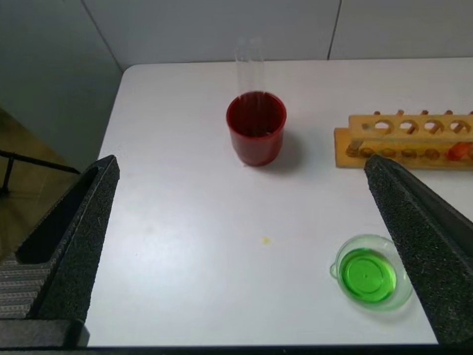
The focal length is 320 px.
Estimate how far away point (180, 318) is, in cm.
42.1
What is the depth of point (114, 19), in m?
0.55
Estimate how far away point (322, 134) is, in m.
0.52
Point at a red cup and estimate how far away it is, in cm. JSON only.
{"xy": [255, 111], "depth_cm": 48.6}
